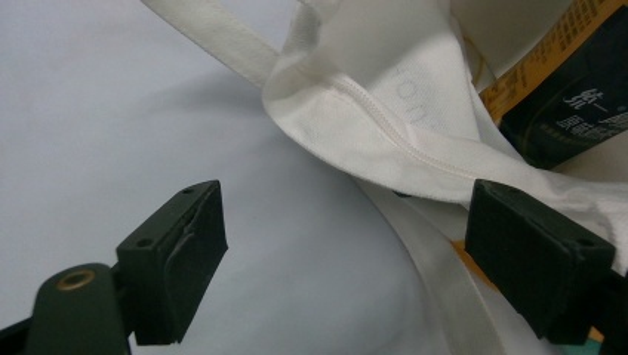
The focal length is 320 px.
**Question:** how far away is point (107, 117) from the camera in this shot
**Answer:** 18.4 cm

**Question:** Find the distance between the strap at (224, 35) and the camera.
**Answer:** 14.4 cm

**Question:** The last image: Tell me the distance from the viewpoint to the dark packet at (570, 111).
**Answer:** 12.4 cm

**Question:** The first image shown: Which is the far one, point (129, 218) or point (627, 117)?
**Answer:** point (129, 218)

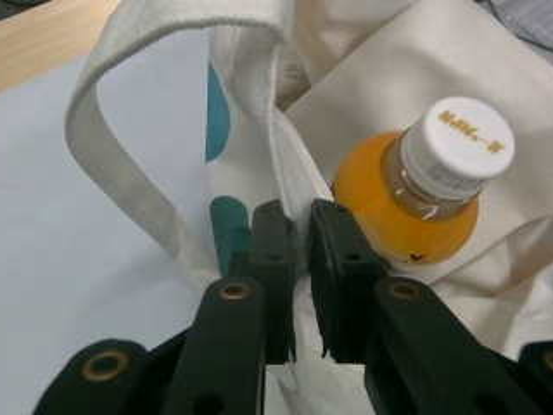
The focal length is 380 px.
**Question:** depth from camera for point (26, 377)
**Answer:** 21.8 cm

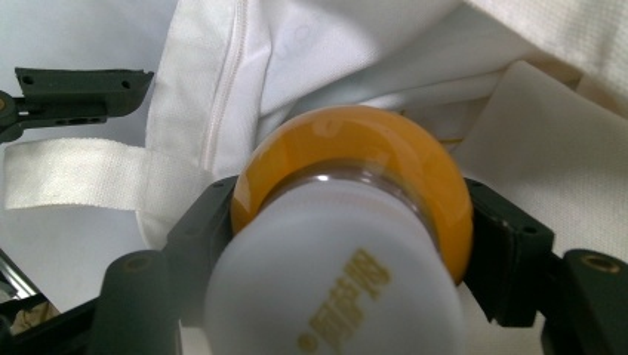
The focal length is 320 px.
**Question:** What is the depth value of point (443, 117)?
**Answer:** 17.4 cm

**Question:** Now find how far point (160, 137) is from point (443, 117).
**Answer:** 14.0 cm

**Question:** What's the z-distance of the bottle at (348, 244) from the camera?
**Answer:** 5.3 cm

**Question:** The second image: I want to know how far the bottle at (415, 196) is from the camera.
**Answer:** 13.2 cm

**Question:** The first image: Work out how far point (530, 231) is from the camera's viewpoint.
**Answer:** 7.0 cm

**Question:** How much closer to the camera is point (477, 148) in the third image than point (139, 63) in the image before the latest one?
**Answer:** 16.4 cm

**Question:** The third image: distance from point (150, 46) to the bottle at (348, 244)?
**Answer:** 21.5 cm

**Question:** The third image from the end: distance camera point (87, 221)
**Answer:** 16.3 cm

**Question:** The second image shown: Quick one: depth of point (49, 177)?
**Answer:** 26.7 cm

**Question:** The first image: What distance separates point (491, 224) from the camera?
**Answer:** 8.3 cm

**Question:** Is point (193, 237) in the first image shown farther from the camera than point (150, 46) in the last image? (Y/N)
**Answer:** N

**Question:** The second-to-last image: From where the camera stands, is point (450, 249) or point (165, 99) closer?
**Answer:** point (450, 249)

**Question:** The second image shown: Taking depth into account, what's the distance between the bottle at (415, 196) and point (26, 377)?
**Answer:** 24.2 cm

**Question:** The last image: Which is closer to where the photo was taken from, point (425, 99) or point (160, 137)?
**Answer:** point (160, 137)

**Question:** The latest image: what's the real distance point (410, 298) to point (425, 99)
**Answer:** 12.7 cm

